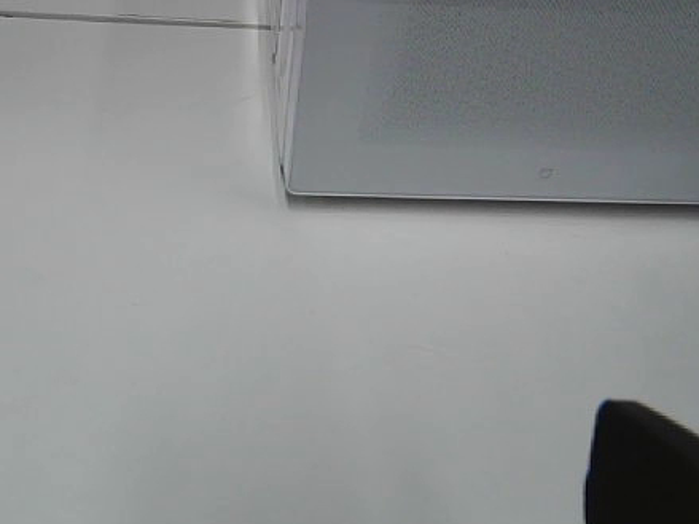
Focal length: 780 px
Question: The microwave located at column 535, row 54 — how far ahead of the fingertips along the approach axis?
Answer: 0.370 m.

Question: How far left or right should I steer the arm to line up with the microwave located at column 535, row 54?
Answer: 0.156 m right.

